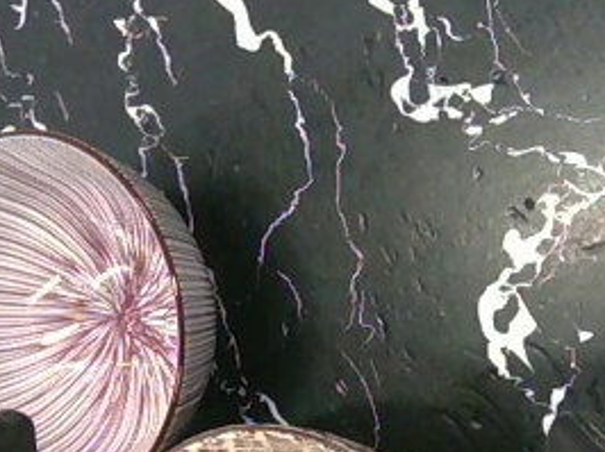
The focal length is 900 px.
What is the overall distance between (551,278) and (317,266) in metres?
0.074

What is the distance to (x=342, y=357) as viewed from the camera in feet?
0.916

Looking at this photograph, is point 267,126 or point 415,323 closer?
point 415,323

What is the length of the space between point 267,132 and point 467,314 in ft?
0.287

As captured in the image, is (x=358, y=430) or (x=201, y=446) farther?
(x=358, y=430)

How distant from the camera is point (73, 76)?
1.085ft

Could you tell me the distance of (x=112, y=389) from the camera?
301 millimetres

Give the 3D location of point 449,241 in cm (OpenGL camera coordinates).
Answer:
(4.3, -0.5, -26.4)

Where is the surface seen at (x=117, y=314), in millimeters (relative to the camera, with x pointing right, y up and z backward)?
(-63, -30, -305)

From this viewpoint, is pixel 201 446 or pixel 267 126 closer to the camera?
pixel 201 446

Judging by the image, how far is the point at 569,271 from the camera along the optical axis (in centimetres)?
24.7

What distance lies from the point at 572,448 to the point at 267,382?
16.9 cm

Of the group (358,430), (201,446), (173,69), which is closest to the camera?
(201,446)

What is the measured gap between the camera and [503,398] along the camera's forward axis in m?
0.255

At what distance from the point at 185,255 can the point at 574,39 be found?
122mm

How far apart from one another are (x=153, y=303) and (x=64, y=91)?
8.9cm

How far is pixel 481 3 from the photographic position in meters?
0.261

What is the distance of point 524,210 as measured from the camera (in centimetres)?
25.4

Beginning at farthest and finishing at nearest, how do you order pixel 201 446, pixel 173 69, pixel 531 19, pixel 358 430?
pixel 173 69 → pixel 358 430 → pixel 531 19 → pixel 201 446

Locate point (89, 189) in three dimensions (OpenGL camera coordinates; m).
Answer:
(-0.068, 0.011, -0.292)

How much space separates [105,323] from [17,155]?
0.216 ft

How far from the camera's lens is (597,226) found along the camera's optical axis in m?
0.244

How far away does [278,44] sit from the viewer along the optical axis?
29.2 centimetres
